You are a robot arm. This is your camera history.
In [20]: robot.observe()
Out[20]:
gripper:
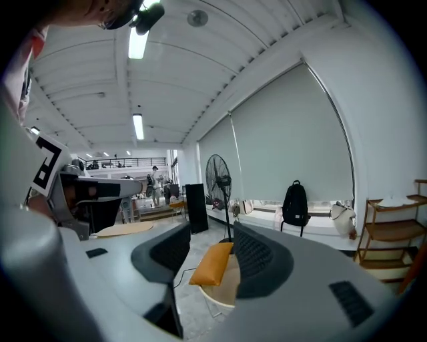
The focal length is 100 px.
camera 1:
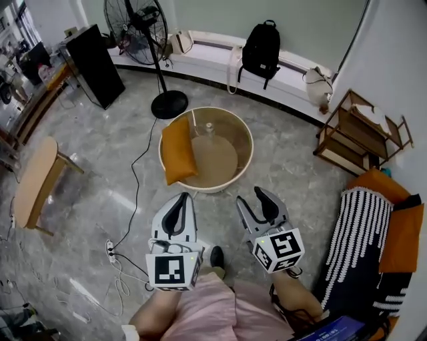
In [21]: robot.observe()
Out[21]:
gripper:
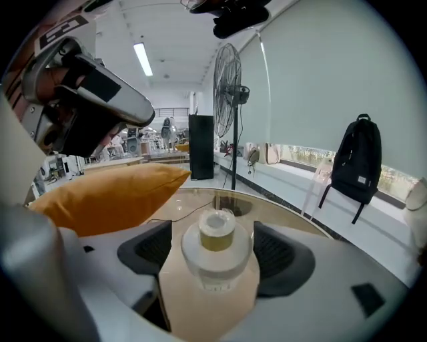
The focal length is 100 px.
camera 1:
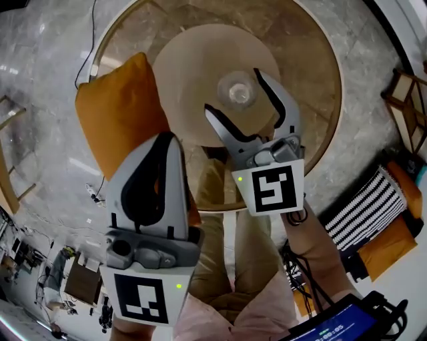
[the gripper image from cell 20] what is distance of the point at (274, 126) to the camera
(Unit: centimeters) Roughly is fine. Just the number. 126
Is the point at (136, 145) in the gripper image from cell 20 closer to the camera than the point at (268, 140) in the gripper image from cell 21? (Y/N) N
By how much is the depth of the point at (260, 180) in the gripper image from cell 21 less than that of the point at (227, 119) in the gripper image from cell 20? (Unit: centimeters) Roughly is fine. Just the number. 96
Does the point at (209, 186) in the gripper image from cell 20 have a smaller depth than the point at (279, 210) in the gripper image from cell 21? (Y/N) N
